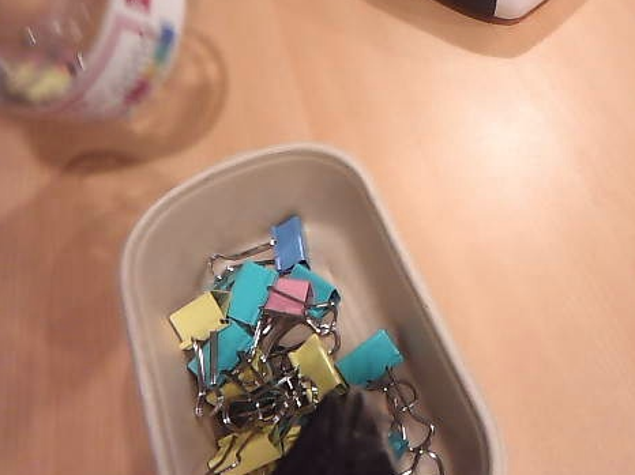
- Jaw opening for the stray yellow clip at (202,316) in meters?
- 0.015 m
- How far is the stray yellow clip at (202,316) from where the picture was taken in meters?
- 0.265 m
